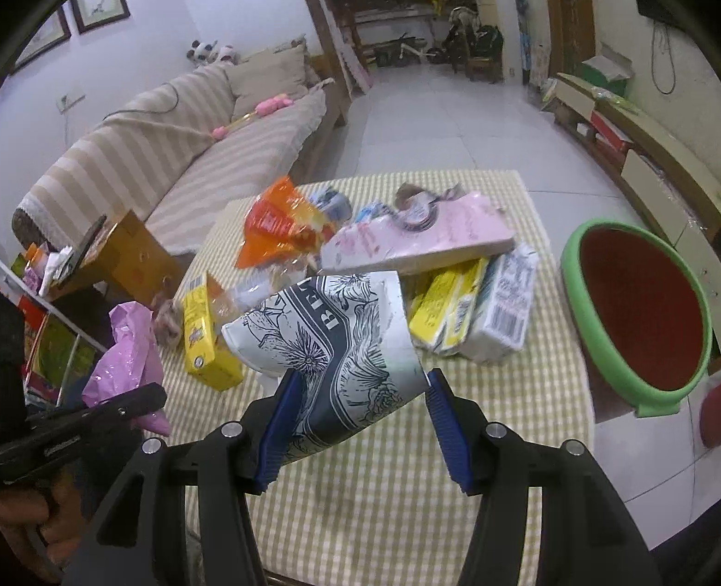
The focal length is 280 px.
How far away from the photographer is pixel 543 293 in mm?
249

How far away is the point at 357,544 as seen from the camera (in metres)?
0.157

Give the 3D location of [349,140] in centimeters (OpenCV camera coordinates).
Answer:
(-6.8, -93.9, 157.0)

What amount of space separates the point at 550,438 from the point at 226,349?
314 mm

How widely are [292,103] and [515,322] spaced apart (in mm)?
1471

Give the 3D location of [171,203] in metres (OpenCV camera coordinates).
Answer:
(-0.658, -0.321, 0.797)

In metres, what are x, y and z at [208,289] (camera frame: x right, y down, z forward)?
(-0.172, -0.006, 0.288)

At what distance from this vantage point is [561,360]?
0.676ft

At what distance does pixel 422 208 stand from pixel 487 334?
0.378 feet

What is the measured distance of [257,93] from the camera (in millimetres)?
1205

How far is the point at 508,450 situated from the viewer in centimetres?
6.1

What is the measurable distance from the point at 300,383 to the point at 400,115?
2.074m

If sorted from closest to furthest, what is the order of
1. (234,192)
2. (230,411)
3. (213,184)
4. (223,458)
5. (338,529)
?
(223,458) < (338,529) < (230,411) < (234,192) < (213,184)

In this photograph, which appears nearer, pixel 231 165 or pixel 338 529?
pixel 338 529

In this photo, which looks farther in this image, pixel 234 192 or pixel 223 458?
pixel 234 192

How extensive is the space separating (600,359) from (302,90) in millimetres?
1679

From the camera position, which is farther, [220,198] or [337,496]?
[220,198]

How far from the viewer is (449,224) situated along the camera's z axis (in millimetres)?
219

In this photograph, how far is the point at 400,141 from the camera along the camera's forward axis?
142.6 centimetres

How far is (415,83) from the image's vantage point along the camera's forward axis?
2.288 metres

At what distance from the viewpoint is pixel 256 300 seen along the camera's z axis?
263 mm

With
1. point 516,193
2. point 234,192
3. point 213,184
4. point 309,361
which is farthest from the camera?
point 213,184

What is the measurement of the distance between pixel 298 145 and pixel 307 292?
0.949 metres
